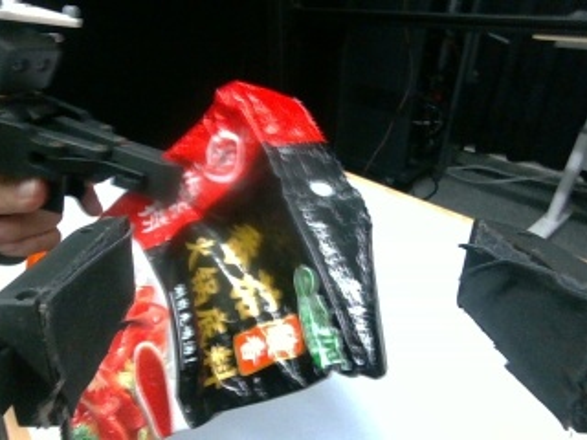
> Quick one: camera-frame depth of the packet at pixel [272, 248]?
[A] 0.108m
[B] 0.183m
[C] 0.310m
[B]
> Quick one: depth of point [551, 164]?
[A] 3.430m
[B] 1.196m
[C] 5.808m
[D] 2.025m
[D]
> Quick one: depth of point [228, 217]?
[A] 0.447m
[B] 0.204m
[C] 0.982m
[B]
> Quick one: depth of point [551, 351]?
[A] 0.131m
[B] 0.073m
[B]
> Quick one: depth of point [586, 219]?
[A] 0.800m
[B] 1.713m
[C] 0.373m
[B]
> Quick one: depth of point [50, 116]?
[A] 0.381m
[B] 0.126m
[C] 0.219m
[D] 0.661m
[C]
